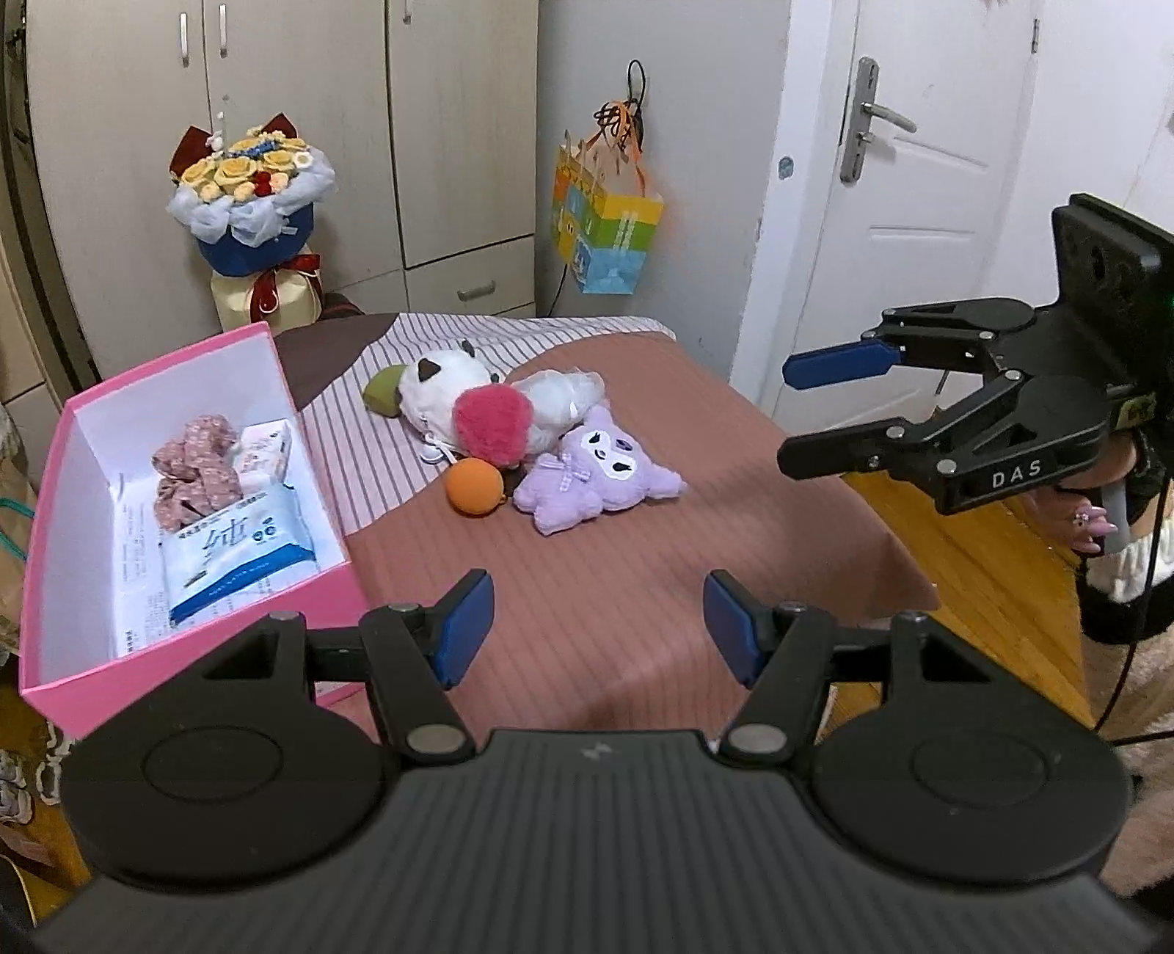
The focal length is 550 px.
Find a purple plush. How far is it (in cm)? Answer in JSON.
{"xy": [601, 468], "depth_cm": 39.1}
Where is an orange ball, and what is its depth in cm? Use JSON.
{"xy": [475, 485], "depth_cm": 37.5}
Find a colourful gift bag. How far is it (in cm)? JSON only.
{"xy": [605, 213], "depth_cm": 83.3}
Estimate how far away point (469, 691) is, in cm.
28.9
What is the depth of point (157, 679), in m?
0.178
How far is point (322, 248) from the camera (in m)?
0.947
